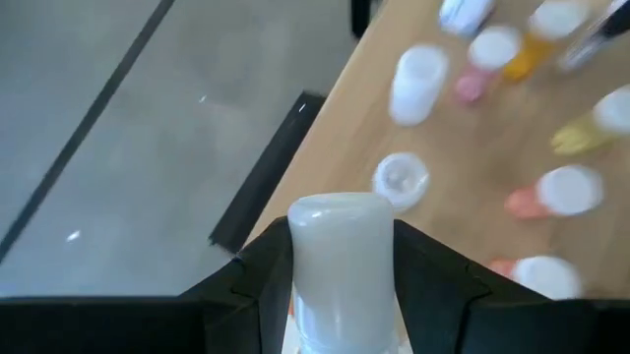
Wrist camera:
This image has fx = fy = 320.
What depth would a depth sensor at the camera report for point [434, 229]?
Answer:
24 cm
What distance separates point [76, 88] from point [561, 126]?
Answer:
194 cm
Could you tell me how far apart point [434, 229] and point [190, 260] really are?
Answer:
123 cm
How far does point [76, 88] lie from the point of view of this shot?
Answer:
155 cm
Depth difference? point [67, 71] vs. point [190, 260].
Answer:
31 cm
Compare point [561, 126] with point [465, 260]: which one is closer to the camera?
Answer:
point [465, 260]
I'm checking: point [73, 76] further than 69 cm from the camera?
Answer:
yes
